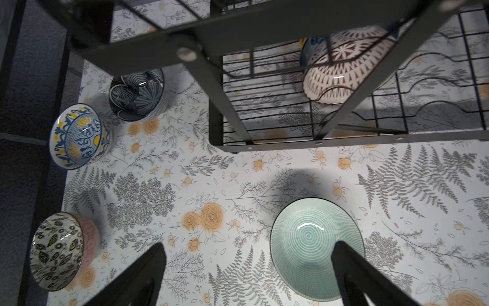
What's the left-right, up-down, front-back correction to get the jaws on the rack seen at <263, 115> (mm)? right by 31 millimetres, up by 3 millimetres, forward by 244 millimetres
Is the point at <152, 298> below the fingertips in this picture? yes
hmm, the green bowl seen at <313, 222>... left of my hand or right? right
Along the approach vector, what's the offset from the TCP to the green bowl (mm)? 127 millimetres
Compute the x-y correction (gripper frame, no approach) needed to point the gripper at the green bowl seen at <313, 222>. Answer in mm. right by 101 millimetres, down by 121 millimetres
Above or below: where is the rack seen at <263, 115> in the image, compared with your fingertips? above
